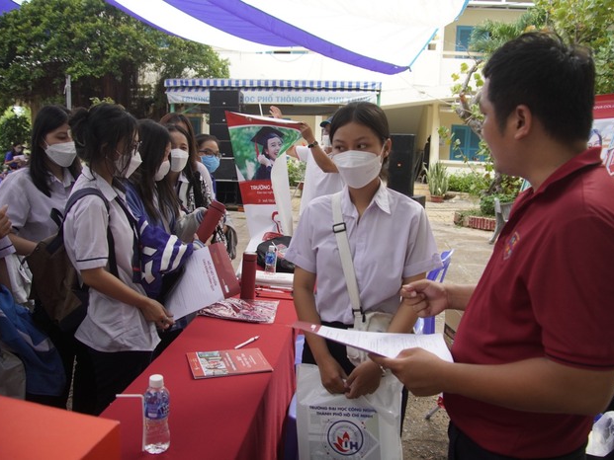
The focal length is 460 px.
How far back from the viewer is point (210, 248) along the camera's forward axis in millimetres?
2130

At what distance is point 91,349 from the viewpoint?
1883mm

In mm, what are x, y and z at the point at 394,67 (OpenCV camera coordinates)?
(1102, -2035, 5762)

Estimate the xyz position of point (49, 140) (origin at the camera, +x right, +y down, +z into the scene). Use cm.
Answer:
(-136, -47, 247)

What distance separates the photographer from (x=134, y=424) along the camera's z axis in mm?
1350

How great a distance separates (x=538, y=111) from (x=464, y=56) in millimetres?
18722

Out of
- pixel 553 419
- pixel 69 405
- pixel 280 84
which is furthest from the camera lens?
pixel 280 84

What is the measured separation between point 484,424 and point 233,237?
2.90m

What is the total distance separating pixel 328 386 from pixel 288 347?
689 millimetres

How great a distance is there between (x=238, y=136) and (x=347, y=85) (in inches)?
340

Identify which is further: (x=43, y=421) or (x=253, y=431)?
(x=253, y=431)

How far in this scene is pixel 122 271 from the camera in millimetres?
1903

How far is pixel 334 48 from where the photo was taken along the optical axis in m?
5.36

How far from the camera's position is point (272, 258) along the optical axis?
3.27 metres

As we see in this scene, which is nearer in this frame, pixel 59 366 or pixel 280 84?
pixel 59 366

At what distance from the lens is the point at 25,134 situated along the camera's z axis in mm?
13567

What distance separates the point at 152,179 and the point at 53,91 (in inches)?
552

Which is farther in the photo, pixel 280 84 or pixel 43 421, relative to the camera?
pixel 280 84

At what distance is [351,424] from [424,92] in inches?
670

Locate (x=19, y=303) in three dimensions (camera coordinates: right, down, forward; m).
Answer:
(-1.48, 0.38, 2.40)

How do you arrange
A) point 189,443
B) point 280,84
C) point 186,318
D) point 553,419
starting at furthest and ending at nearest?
point 280,84, point 186,318, point 189,443, point 553,419

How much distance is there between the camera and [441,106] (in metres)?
18.8

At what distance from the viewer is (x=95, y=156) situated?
6.14 feet
